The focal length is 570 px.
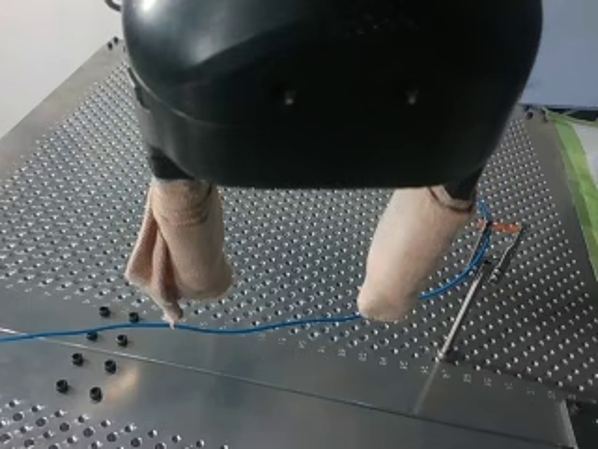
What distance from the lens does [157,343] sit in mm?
528

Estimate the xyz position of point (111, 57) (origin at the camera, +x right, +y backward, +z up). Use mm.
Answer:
(-337, -1015, 300)

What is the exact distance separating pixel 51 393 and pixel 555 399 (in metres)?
0.457

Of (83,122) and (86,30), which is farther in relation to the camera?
(86,30)

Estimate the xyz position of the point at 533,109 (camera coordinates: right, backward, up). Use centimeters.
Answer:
(42.1, -106.0, 20.7)

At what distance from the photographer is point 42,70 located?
1649mm

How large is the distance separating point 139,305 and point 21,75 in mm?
1395

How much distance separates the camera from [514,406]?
529 mm

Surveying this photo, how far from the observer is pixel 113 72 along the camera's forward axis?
971mm

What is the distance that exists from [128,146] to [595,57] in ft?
3.039

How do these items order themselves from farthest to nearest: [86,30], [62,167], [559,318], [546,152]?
[86,30], [546,152], [62,167], [559,318]

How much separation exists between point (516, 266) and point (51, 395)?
1.736 feet

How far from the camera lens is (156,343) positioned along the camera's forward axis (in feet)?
1.732

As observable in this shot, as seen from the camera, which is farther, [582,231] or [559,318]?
[582,231]

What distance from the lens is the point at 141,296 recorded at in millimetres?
573

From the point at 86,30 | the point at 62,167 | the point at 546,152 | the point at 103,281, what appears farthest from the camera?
the point at 86,30

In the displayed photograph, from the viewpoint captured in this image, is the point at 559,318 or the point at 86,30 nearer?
the point at 559,318

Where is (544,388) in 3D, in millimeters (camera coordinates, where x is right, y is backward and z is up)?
(233, -552, -156)

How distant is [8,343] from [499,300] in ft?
1.663

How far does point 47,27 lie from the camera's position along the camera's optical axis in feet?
5.121

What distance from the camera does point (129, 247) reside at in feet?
2.063

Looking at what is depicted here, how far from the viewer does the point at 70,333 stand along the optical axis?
520mm

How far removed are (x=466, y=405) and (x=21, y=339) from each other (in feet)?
1.352
